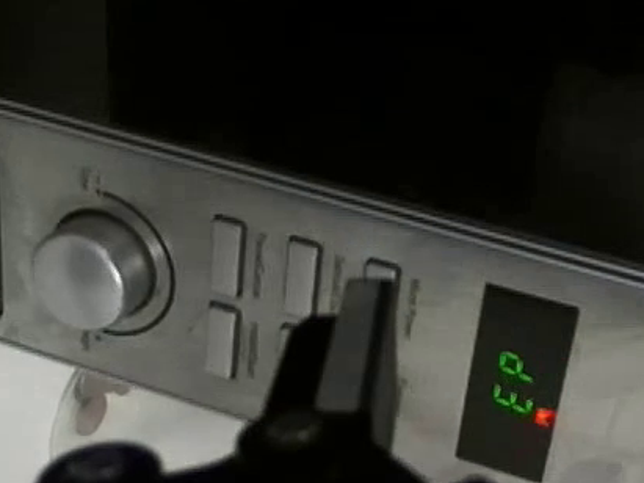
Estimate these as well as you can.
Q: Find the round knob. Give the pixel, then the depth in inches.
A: [93, 272], 13 inches
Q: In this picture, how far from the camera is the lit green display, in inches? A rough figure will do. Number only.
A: 11
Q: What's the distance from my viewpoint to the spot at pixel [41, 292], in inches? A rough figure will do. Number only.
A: 13
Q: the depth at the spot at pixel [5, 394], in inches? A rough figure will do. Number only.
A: 19
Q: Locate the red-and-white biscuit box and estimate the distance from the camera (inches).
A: not visible
